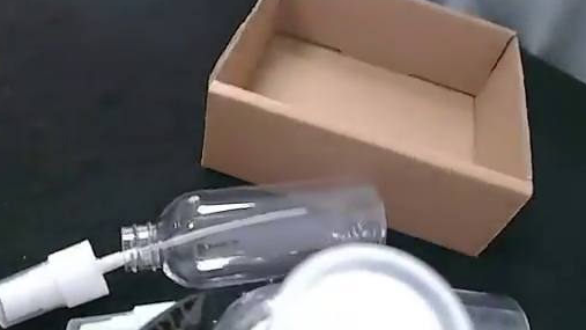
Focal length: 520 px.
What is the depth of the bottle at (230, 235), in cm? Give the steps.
Real size ≈ 15.2 cm
Endpoints: (12, 275), (382, 208)
Size in pixels = sqrt((382 - 12)^2 + (275 - 208)^2) = 376 px
Depth = focal length * real size / size in pixels = 520 * 15.2 / 376 = 21.0 cm
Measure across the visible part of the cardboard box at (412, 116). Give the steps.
Real size ≈ 15.3 cm
Endpoints: (223, 53), (529, 155)
Size in pixels = sqrt((529 - 223)^2 + (155 - 53)^2) = 323 px
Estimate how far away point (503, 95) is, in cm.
30.1
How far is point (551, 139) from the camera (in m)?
0.34
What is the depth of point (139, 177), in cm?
25.9
